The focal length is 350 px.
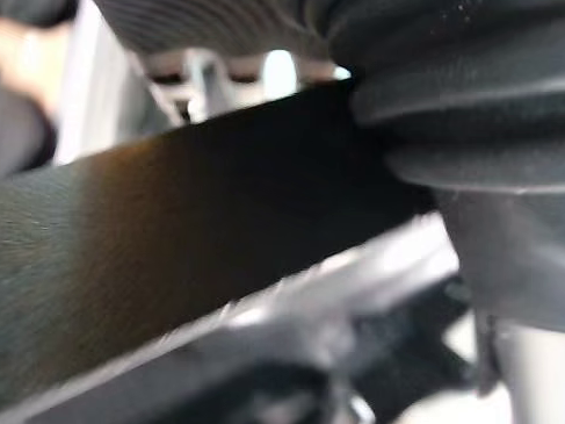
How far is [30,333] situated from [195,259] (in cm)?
3.4

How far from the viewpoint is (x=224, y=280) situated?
0.07 meters

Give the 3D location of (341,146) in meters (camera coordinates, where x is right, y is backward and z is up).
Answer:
(0.014, -0.082, 0.015)

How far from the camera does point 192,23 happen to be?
0.09 m

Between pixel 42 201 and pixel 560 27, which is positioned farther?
pixel 42 201

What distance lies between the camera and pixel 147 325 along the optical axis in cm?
6.1

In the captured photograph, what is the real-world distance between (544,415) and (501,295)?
0.03 metres

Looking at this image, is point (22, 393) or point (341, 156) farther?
point (341, 156)

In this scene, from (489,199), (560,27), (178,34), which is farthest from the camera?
(178,34)

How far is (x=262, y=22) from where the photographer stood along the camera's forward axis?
0.08 m

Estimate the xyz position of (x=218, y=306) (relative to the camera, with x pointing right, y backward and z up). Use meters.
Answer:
(-0.012, -0.063, -0.017)

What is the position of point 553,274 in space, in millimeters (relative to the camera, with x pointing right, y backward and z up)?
(51, -68, -12)

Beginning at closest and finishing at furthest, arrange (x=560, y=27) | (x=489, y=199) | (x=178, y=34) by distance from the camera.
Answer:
1. (x=560, y=27)
2. (x=489, y=199)
3. (x=178, y=34)

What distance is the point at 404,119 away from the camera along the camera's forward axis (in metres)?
0.07

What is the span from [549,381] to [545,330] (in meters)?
0.01

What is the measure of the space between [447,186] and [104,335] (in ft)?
0.23

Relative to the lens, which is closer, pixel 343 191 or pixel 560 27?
pixel 560 27

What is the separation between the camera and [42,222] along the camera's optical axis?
0.08 m

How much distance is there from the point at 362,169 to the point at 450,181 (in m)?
0.02

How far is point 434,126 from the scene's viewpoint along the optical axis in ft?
0.21

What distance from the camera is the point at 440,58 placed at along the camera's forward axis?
5.7cm

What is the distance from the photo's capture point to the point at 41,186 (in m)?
0.09
